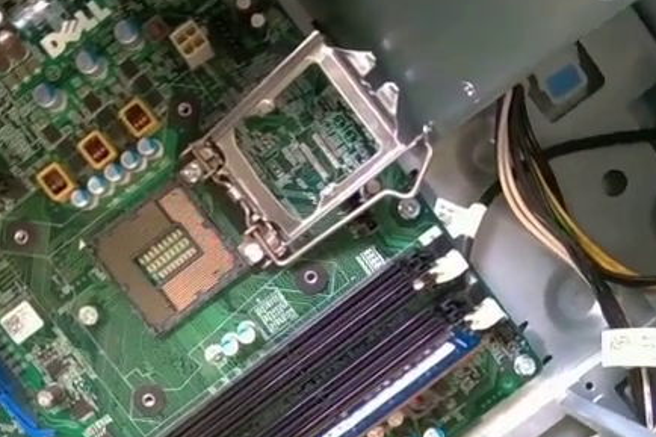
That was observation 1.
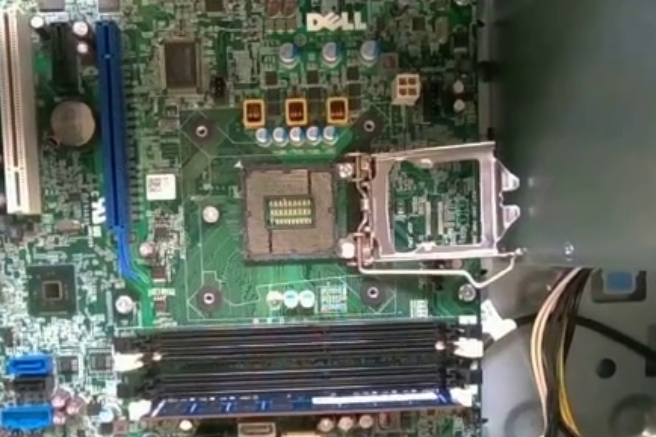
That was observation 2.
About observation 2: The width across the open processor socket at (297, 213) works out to 4.0 centimeters.
